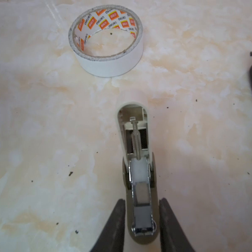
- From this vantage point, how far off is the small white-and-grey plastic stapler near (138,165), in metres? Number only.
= 0.109
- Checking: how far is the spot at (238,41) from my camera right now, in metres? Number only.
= 0.172
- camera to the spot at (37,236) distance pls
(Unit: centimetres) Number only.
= 13.1
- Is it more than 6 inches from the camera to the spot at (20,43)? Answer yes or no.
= yes
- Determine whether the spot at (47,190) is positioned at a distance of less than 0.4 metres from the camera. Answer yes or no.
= yes
